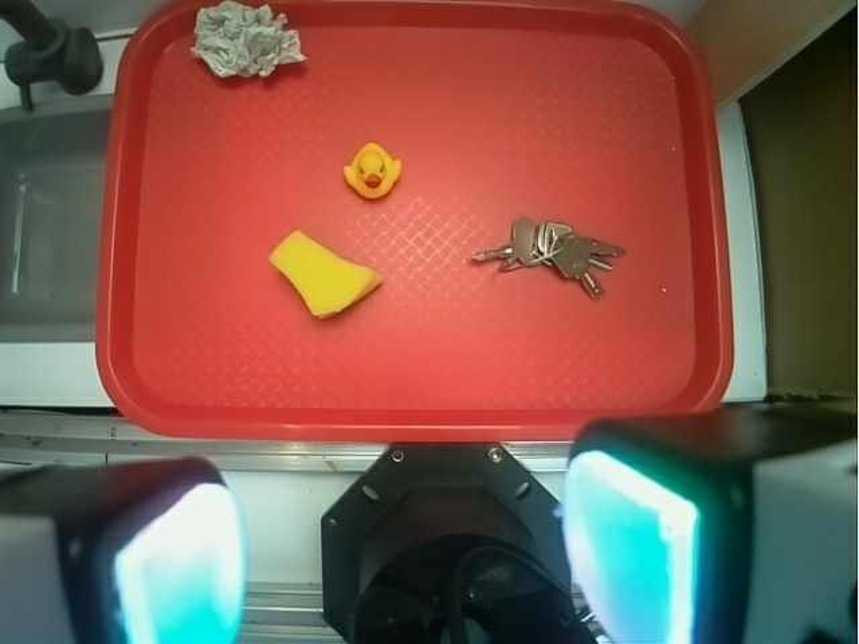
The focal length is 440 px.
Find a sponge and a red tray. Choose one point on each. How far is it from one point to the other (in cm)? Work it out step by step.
Sponge: at (324, 274), depth ≈ 26.1 cm
Red tray: at (416, 403), depth ≈ 28.1 cm
Gap in the image plane ≈ 9.6 cm
Depth gap = 28.1 − 26.1 = 2.0 cm
Total distance = √(gap in the image plane² + depth gap²) = √(9.6² + 2.0²) = 9.8 cm
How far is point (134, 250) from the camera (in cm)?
28.1
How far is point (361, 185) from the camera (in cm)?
27.6
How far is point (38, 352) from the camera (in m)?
0.28
